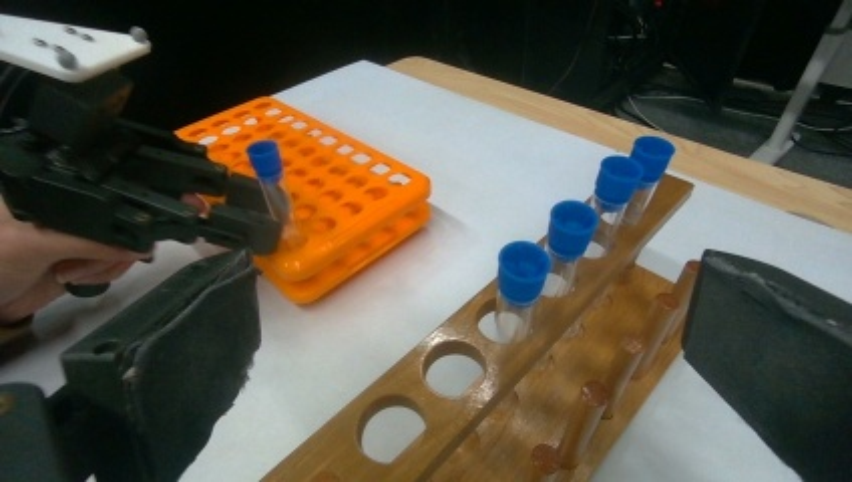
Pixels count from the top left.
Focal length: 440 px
### If every pixel's x is replaced by image width minus x, does the cap @ (652, 153) then sit to the left or right of the blue-capped test tube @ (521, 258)?
Left

### Moving the cap @ (652, 153) the least distance sideways to touch a side border, which border, left or right, would it touch?
Right

